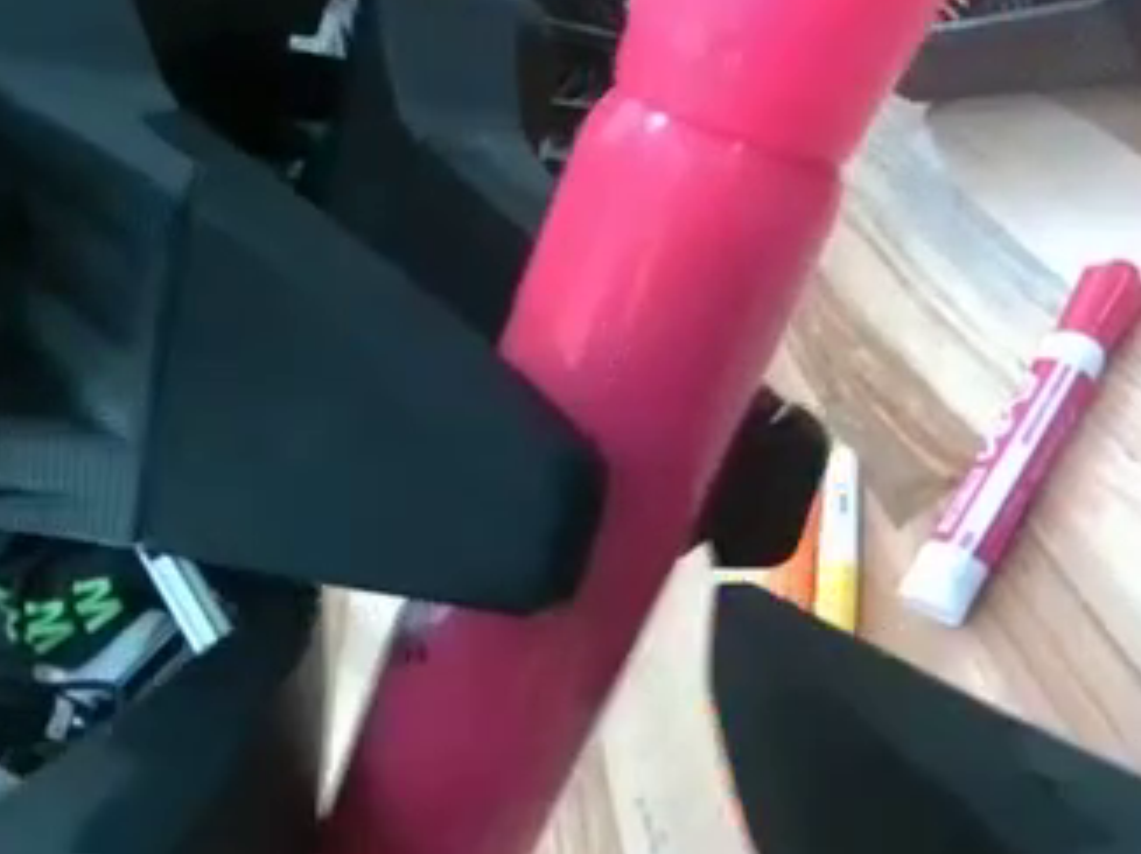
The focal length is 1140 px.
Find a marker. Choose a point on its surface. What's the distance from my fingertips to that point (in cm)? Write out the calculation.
Where the fingertips would meet: pixel (519, 621), depth ≈ 10.9 cm
Marker: pixel (985, 509), depth ≈ 32.1 cm
Forward = object depth - fingertip depth = 32.1 - 10.9 = 21.2 cm
Right of the fingertips ≈ 15.2 cm
Down from the fingertips ≈ 0.5 cm
Straight-line distance = √(forward² + right² + down²) = √(21.2² + 15.2² + 0.5²) = 26.1 cm
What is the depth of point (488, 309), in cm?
10.8
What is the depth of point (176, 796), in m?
0.067
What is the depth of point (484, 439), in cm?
7.1
